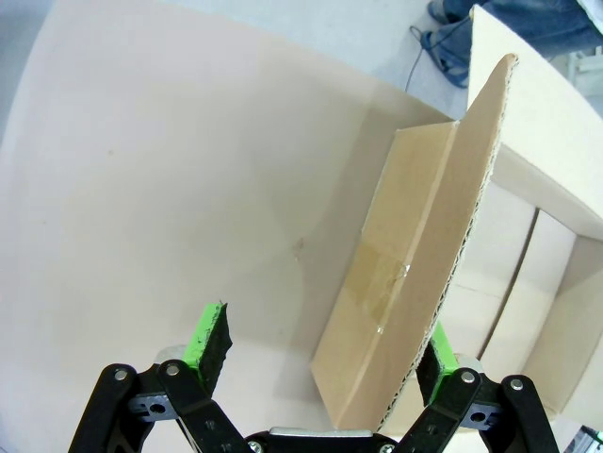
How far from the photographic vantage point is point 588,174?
0.824 ft

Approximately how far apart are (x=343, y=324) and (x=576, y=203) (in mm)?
263

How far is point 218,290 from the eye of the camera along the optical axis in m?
0.309

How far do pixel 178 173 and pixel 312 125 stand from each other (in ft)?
0.411

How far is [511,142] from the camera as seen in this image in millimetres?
216

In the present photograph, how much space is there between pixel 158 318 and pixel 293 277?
137mm

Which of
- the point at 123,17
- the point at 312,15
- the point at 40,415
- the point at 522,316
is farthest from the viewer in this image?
the point at 312,15

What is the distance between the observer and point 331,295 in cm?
33.1

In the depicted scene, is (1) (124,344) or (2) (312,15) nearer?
(1) (124,344)

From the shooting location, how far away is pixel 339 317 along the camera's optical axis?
1.015 ft

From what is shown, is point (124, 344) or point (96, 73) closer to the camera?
point (96, 73)

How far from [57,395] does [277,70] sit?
16.84 inches

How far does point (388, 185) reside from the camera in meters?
0.296

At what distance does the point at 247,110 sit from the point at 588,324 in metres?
0.486

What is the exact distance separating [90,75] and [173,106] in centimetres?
9.1

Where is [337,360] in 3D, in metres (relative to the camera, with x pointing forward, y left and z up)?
(0.283, -0.031, -0.112)

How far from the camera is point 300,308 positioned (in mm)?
328

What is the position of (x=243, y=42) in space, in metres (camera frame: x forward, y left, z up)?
(0.269, 0.052, 0.167)

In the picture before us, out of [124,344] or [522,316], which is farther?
[522,316]

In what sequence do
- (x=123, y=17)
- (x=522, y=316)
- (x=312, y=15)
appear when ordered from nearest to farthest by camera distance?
(x=123, y=17) → (x=522, y=316) → (x=312, y=15)

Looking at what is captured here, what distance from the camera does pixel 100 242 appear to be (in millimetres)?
278

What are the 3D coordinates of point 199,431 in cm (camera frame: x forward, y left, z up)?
(7.1, 2.5, -4.9)

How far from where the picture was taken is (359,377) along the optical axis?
0.777 feet
